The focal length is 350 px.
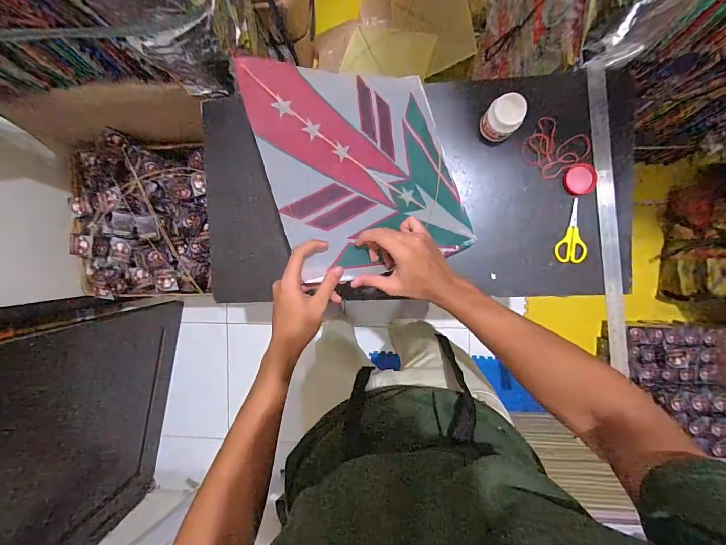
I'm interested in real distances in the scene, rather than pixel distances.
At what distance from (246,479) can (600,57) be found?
2.790 feet

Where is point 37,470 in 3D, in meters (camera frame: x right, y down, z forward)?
(-0.986, 0.597, 1.050)

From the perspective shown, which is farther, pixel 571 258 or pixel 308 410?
pixel 308 410

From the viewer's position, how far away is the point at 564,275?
64.0 centimetres

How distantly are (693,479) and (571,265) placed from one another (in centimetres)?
46.2

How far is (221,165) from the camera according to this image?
2.294 feet

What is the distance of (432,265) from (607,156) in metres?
0.424

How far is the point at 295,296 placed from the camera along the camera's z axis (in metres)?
0.445

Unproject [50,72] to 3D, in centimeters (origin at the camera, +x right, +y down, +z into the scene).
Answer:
(-57.6, -36.7, 63.9)

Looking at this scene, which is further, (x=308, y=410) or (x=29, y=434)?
(x=29, y=434)

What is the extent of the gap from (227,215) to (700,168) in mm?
1512

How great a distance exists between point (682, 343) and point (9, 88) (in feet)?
6.254

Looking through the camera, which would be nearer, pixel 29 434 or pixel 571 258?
pixel 571 258

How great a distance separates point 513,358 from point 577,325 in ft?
1.142

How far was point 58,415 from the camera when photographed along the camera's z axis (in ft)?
3.655

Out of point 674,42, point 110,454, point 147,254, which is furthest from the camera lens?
point 110,454

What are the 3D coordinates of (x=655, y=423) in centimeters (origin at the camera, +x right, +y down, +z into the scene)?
(25.4, 13.1, 30.2)

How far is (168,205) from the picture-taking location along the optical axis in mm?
974

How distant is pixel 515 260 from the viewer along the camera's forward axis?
0.652 m

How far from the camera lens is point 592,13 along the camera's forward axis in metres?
0.588

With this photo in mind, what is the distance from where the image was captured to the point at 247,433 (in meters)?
0.393

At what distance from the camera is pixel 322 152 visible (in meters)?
0.534

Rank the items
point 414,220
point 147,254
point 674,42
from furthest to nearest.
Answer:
1. point 147,254
2. point 674,42
3. point 414,220
